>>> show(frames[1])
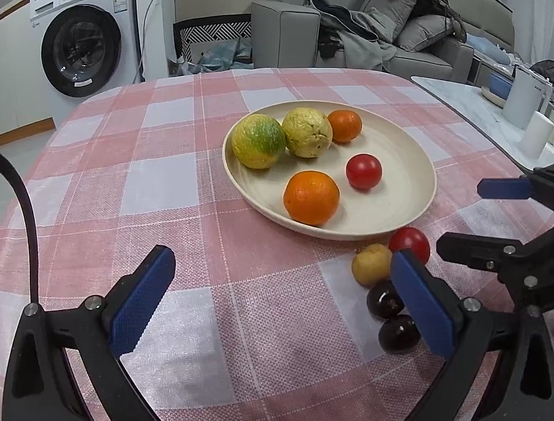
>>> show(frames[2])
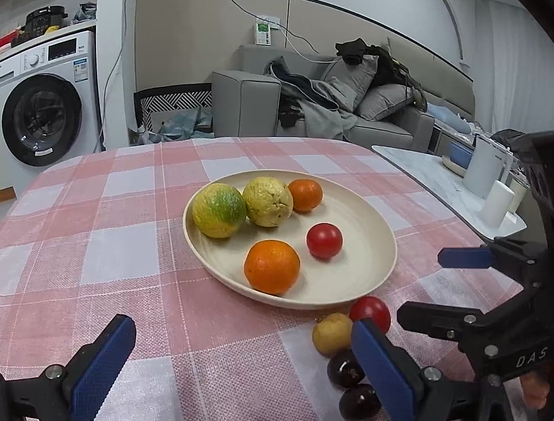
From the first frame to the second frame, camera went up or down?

up

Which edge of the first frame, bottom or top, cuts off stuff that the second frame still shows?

top

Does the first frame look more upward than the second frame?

no

